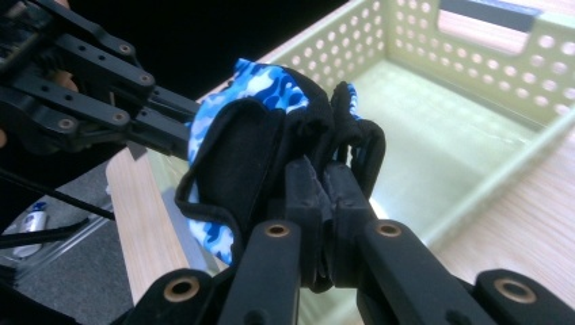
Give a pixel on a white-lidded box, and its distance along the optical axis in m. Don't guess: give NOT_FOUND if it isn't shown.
NOT_FOUND
Give me the depth of the basket located at x=475, y=122. (in m)
Don't guess: give NOT_FOUND if it isn't shown.
0.266 m
